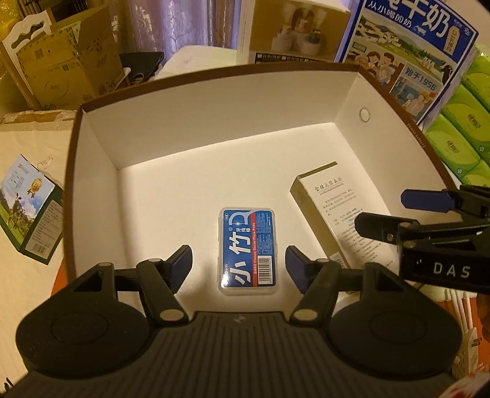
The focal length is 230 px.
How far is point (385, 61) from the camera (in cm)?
29.5
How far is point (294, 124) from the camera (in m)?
0.314
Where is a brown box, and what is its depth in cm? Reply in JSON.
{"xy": [70, 66], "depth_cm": 58.5}
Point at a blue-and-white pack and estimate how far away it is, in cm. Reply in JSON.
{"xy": [247, 231], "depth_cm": 21.4}
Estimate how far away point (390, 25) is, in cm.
23.2
